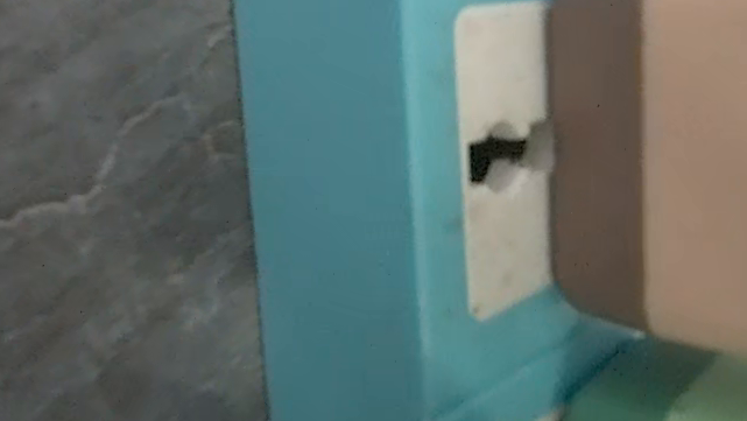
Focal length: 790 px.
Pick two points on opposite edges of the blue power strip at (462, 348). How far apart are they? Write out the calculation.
Physical size ≈ 4.7 cm
Edges: (263, 348), (614, 348)
Size in pixels = 614 − 263 = 351 px
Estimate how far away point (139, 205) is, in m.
0.094
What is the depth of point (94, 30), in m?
0.089
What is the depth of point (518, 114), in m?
0.093
